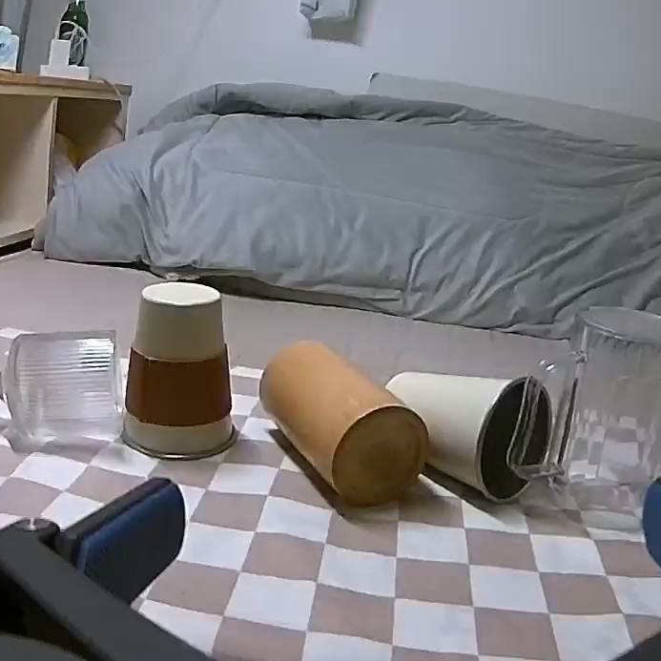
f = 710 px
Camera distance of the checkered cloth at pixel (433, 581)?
35 cm

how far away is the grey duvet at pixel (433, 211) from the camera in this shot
122 cm

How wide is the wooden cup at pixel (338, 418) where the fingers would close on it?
6 cm

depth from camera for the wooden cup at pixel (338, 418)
41 cm

